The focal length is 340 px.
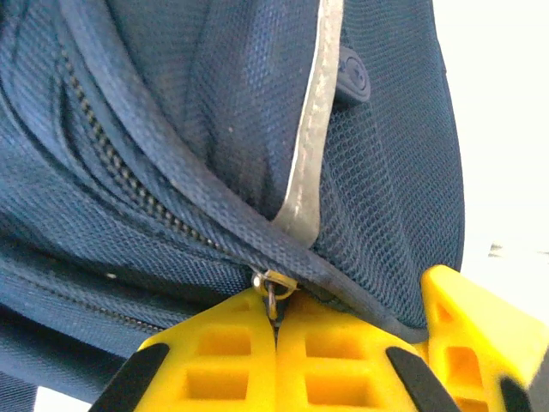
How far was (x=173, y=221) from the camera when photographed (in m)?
0.069

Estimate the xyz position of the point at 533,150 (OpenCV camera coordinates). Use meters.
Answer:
(0.390, -0.081, 0.499)

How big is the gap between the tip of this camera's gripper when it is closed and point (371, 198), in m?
0.042

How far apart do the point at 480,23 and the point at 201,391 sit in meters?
0.510

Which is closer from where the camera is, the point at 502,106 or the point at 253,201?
the point at 253,201

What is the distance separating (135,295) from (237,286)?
24mm

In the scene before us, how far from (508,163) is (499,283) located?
10.41 inches

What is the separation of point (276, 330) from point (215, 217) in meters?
0.028

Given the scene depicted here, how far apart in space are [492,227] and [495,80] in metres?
0.341

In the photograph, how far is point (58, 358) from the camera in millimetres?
105

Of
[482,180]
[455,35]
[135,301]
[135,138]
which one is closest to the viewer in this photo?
[135,138]

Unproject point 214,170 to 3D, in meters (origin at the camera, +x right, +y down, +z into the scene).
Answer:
(-0.012, -0.007, 0.065)

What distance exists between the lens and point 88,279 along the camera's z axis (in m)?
0.077

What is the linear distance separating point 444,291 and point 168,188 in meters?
0.089

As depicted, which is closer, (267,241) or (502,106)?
(267,241)

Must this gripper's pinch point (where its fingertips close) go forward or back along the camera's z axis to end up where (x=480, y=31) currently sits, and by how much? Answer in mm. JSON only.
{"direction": "forward", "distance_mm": 321}

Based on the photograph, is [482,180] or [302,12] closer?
[302,12]

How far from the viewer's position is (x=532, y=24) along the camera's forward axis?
38.2 cm

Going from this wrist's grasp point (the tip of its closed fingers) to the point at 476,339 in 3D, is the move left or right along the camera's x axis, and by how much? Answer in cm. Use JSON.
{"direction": "right", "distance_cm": 5.5}

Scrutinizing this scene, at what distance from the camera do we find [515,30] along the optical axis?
1.294 ft

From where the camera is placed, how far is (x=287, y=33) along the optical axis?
0.074 meters

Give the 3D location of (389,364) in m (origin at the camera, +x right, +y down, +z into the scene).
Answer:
(0.020, 0.028, 0.058)

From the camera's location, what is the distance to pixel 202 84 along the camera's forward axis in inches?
2.59

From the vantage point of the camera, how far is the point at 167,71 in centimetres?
6.1

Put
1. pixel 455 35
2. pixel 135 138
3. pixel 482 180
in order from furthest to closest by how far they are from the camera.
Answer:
pixel 482 180
pixel 455 35
pixel 135 138

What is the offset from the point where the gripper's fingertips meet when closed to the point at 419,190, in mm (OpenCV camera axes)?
(52, -35, 26)

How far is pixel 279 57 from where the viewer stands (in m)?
0.072
